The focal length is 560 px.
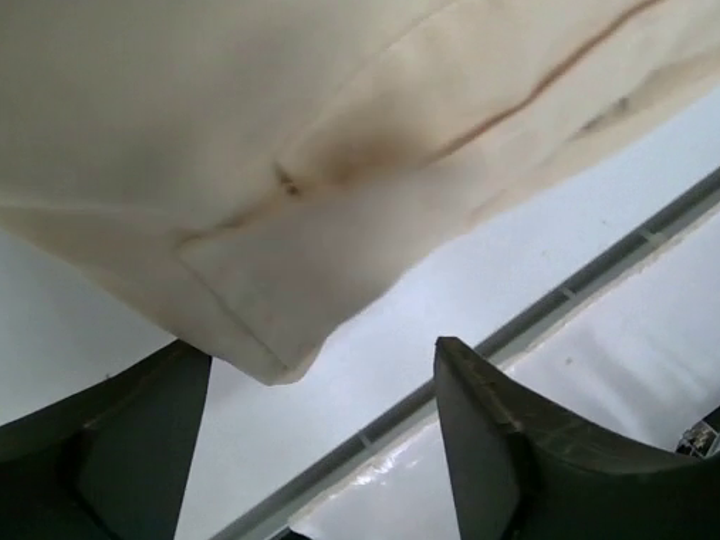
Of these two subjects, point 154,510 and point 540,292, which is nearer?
point 154,510

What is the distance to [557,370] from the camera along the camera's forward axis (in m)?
0.35

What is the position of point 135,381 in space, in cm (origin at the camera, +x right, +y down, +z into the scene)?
(-4.3, 2.2, 10.5)

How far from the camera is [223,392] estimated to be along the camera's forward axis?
8.32 inches

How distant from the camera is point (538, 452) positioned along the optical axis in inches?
2.86

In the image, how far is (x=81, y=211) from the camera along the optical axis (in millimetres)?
119

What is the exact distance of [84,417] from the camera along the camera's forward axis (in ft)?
0.29

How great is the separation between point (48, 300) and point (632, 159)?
0.24 m

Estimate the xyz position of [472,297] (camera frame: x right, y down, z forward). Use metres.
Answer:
(0.051, 0.013, 0.257)

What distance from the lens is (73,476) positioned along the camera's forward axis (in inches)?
2.98

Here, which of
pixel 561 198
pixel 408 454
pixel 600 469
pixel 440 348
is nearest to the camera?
pixel 600 469

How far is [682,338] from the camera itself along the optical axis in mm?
446

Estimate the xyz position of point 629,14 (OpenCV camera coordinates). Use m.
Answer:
(0.073, -0.069, 0.154)

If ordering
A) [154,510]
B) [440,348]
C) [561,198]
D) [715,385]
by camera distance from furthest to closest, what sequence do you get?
[715,385], [561,198], [440,348], [154,510]

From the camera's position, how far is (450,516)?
0.44 meters

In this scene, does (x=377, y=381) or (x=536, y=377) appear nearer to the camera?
(x=377, y=381)

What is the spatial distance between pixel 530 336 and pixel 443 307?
8.5 centimetres

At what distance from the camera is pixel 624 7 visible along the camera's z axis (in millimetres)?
154

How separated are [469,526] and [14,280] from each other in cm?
12.5

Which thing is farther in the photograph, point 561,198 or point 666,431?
point 666,431

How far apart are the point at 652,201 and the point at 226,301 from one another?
235 millimetres

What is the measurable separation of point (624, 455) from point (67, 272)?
5.39 inches
